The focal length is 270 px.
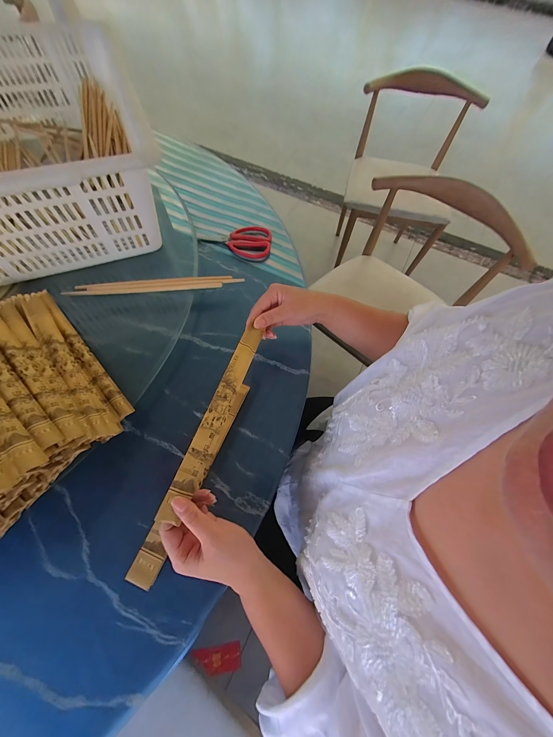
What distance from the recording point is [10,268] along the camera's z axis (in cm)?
43.4

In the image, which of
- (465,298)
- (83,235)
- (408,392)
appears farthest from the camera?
(465,298)

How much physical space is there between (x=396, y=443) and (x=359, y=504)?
0.07 meters

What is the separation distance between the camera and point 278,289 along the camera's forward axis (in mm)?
388

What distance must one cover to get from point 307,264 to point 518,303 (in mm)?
1601

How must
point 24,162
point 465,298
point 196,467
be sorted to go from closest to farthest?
point 196,467, point 24,162, point 465,298

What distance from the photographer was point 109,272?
51.7cm

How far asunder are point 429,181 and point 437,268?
1.02 metres

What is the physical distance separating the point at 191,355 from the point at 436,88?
1.49 m

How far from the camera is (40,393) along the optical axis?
1.059 feet

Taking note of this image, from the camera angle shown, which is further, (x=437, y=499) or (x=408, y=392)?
(x=408, y=392)

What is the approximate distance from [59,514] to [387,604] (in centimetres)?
38.9

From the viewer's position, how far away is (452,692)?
0.15m

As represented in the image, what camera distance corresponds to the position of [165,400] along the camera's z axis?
1.370 ft

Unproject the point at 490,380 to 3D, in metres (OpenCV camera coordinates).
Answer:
(0.163, 0.009, 0.207)

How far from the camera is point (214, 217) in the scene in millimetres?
988

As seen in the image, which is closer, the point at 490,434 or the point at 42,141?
the point at 490,434

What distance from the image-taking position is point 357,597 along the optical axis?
0.23 m

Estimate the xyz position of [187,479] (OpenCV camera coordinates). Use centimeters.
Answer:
(-9.6, 12.0, 29.4)

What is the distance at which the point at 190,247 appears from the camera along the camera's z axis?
0.55 metres

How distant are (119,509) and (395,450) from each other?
358mm

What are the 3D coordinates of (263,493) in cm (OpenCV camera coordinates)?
(-1.8, 17.0, 37.0)
